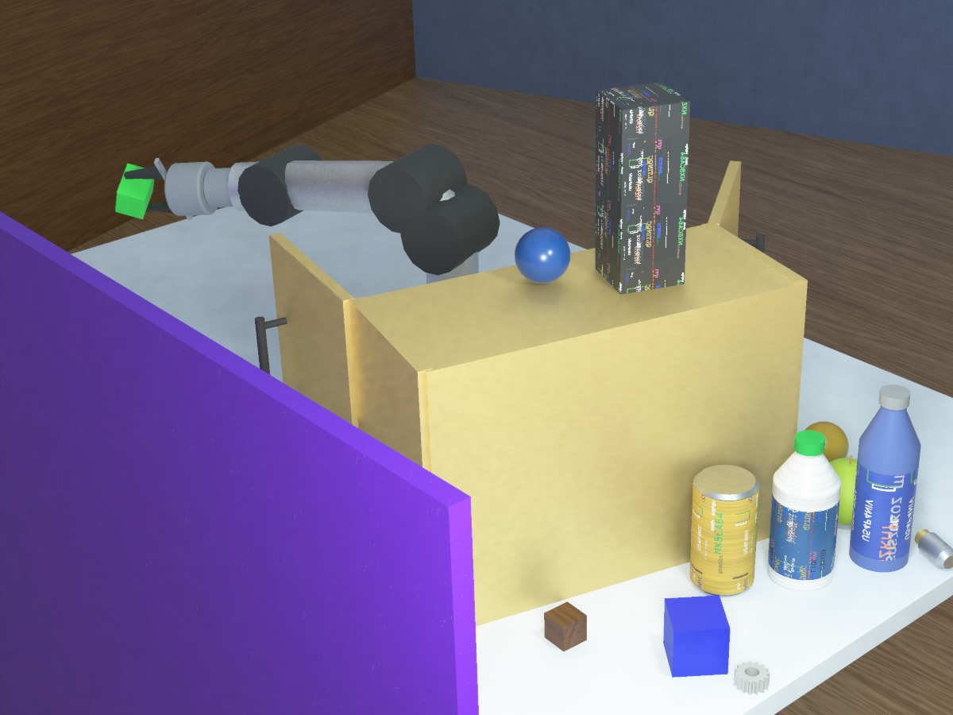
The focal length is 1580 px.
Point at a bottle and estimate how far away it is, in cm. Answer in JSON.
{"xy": [885, 485], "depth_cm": 160.2}
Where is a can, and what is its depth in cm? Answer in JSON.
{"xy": [723, 530], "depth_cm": 157.9}
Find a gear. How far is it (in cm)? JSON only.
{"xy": [751, 678], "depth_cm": 148.0}
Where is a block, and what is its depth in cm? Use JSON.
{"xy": [133, 195], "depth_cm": 226.1}
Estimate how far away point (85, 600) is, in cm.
173.4
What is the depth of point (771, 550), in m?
1.629
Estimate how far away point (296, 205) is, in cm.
217.5
